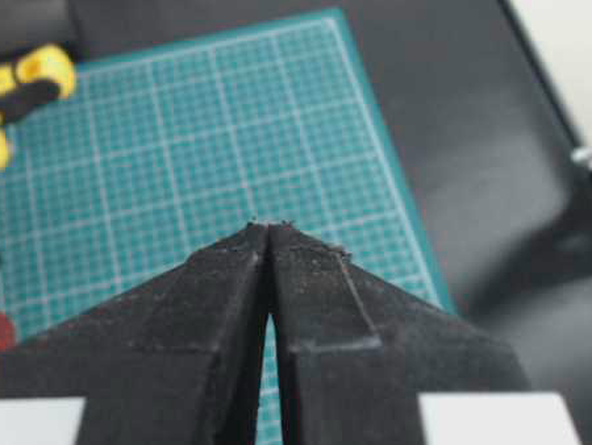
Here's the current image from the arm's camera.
Estimate the distance that separates pixel column 476, row 26 and pixel column 269, row 140. In meters, please.
0.181

Between pixel column 482, row 182 and pixel column 61, row 63, how far is it, in meters?
0.291

Let me know the depth of pixel column 476, row 26. In meters, please.
0.627

Is pixel column 269, row 140 less than 0.4m out from the lens? Yes or no?
no

